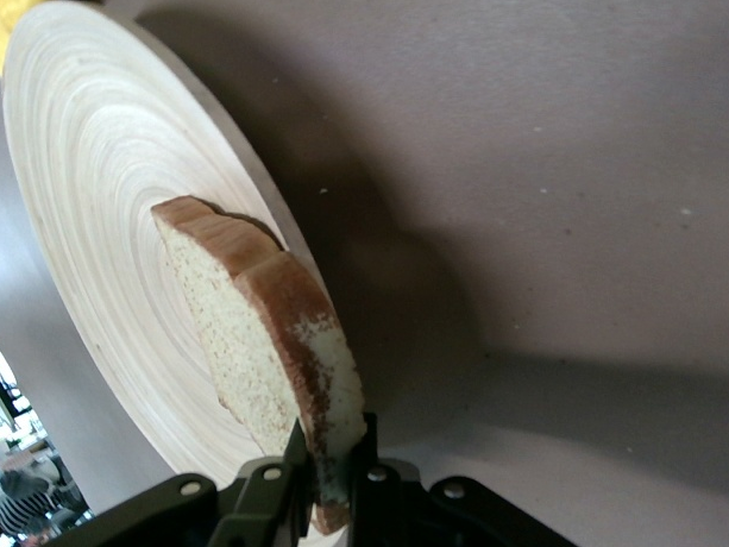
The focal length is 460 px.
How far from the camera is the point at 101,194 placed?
0.871 feet

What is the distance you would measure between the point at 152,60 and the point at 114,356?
25.2cm

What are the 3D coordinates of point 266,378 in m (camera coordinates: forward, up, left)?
(0.148, -0.034, 0.031)

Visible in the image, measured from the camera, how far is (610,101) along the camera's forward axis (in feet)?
0.347

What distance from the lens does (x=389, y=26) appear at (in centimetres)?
13.4

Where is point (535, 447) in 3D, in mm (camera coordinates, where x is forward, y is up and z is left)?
(159, -61, -60)

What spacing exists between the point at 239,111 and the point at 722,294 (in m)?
0.176

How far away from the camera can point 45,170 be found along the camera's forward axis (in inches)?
10.80

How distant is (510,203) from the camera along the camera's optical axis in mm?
131

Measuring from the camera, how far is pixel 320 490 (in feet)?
0.425

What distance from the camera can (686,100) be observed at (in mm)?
97

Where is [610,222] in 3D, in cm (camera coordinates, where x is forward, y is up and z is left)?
(11.6, 1.3, -6.3)

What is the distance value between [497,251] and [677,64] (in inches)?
2.50

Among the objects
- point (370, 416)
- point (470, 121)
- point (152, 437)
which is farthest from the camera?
point (152, 437)

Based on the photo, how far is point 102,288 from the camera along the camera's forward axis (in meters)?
0.317

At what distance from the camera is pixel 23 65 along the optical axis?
8.76 inches

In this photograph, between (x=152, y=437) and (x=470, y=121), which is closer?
(x=470, y=121)

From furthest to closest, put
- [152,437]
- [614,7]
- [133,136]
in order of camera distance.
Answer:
1. [152,437]
2. [133,136]
3. [614,7]

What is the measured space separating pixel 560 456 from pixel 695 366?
57 millimetres

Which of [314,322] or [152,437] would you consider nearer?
[314,322]

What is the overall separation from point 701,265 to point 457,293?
0.069m

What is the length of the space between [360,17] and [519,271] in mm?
91
